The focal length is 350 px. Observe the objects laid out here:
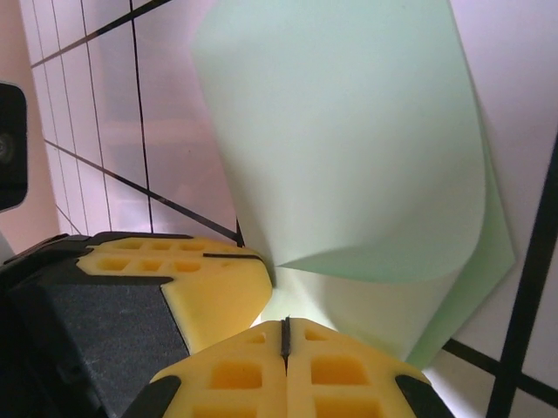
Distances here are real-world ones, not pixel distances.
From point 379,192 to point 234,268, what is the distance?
0.181 feet

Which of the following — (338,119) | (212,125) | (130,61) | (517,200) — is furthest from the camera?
(130,61)

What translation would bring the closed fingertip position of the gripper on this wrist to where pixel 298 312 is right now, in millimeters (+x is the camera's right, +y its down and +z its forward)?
(5, 1, 30)

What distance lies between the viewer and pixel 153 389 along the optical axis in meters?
0.060

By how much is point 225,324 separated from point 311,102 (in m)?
0.075

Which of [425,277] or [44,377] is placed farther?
[44,377]

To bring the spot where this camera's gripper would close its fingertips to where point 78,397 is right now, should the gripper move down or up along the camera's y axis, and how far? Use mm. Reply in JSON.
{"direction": "down", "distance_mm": 28}

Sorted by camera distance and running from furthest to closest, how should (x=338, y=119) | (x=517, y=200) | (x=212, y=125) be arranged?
(x=212, y=125) → (x=338, y=119) → (x=517, y=200)

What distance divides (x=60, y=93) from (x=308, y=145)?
368mm

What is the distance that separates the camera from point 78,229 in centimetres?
42.2

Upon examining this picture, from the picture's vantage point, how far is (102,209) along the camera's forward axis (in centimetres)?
31.5

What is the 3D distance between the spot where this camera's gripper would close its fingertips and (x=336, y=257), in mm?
28

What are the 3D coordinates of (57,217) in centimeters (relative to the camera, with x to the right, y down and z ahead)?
(-36.1, 0.7, 55.8)

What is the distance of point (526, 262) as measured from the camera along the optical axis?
0.219 feet

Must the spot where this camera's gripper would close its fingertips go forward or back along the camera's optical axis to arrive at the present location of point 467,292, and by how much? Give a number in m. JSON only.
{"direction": "back", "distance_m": 0.017}

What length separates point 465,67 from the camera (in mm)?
68

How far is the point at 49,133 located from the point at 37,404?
0.465 metres

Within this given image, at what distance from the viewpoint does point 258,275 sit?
12.4 centimetres

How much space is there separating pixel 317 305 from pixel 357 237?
3.1 cm

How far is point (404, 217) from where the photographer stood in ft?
0.279

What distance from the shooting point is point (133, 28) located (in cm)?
18.9

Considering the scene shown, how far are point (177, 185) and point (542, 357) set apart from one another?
0.528 feet

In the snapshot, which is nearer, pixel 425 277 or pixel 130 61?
pixel 425 277

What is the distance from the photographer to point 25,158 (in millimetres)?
127

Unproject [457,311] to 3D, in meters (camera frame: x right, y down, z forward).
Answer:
(0.041, 0.023, 0.079)

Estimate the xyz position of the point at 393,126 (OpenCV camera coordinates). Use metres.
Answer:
(0.028, -0.021, 0.083)

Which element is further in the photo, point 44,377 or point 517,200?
point 44,377
